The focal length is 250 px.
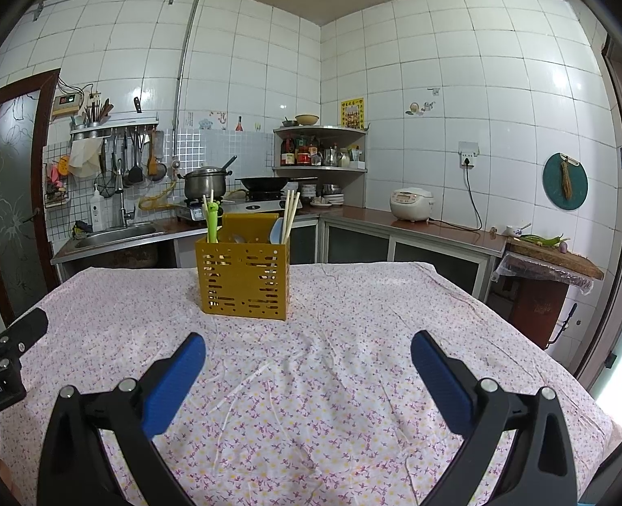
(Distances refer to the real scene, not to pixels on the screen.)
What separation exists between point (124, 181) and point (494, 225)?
2.252 meters

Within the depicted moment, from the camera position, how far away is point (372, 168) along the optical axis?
1.876 metres

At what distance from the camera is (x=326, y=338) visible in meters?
0.357

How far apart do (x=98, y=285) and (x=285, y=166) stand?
5.460ft

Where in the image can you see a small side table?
(549,273)

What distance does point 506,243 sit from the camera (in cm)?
99.4

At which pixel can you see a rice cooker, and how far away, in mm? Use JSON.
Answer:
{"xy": [411, 204], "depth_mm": 1341}

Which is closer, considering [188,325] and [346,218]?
[188,325]

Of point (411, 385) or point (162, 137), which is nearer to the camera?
point (411, 385)

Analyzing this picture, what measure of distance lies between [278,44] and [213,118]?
0.986 metres

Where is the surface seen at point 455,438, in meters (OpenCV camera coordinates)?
(0.149, 0.187, 0.169)

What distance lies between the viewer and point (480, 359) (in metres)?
0.283

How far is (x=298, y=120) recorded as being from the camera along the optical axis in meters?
1.732

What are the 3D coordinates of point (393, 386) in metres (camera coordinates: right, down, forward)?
(0.101, 0.160, 0.259)

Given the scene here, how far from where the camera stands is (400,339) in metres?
0.352

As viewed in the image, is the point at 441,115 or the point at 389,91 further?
the point at 389,91

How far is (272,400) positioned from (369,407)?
0.107 meters

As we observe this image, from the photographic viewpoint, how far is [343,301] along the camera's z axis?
0.473 m

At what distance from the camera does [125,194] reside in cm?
116.0
